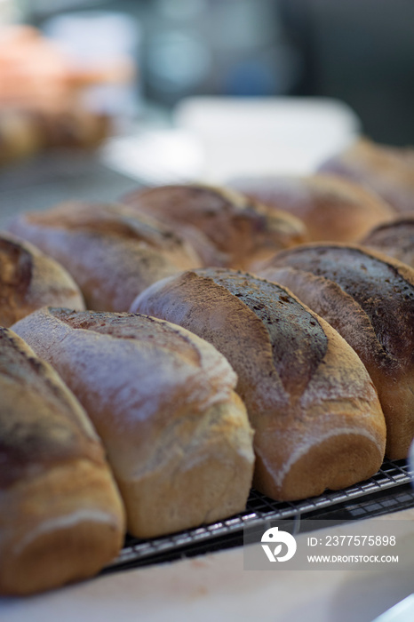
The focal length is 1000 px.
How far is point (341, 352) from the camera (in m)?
0.709
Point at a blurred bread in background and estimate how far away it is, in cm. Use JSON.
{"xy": [320, 204], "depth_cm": 107.6}
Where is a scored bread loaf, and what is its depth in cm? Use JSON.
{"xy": [282, 378], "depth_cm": 68.0}
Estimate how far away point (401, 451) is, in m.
0.744
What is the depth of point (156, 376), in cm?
63.9
